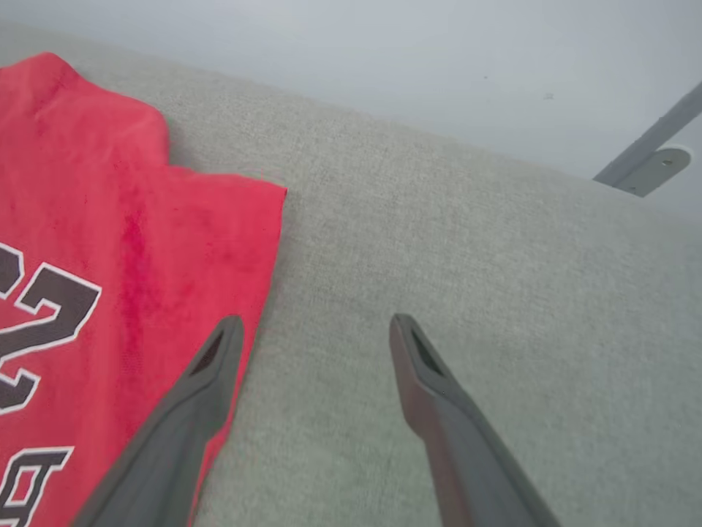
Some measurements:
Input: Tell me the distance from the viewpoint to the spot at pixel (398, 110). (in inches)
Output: 17.4
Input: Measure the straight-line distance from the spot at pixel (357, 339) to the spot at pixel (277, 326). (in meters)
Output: 0.047
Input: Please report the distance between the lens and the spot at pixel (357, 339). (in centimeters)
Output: 21.0
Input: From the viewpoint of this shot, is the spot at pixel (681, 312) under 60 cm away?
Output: Yes.
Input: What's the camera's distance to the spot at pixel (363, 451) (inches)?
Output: 7.2
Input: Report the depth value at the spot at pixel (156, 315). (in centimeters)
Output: 19.7
